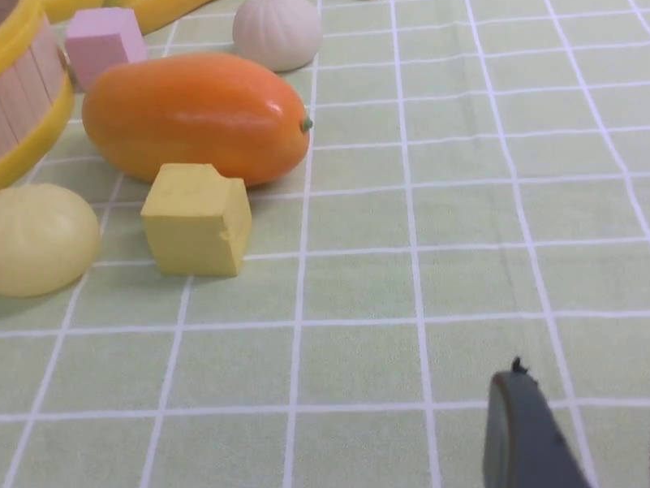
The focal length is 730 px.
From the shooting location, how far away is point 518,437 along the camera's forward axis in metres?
0.093

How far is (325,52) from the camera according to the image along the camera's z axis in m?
0.448

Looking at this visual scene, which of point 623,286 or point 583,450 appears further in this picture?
point 623,286

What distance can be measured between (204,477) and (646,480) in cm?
14.0

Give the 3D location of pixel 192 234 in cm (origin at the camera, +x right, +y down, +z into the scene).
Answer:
(-5.4, -0.4, 29.6)

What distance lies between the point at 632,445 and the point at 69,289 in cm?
22.6

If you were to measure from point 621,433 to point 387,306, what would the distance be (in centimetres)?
9.4

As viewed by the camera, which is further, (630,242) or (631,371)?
(630,242)

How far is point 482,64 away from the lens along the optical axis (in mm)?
420

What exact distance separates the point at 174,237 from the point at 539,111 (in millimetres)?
200

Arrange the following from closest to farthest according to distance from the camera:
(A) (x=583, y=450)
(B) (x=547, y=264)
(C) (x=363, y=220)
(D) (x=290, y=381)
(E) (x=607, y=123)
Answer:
(A) (x=583, y=450) < (D) (x=290, y=381) < (B) (x=547, y=264) < (C) (x=363, y=220) < (E) (x=607, y=123)

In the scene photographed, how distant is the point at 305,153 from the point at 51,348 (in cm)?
14.1

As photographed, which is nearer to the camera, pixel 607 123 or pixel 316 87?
pixel 607 123

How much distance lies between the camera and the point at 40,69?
1.255ft

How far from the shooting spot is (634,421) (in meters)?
0.248

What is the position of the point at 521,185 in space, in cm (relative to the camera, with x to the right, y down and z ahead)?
(8.9, -2.7, 33.9)

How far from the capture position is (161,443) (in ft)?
0.836

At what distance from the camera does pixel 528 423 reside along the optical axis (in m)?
0.096

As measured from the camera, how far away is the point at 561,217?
0.322m

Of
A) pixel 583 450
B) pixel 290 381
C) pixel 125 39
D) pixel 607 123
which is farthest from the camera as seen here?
pixel 125 39

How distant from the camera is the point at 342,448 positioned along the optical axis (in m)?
0.247

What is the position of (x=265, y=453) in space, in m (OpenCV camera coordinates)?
(-0.020, 0.071, 0.249)

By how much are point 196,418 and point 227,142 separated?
122mm
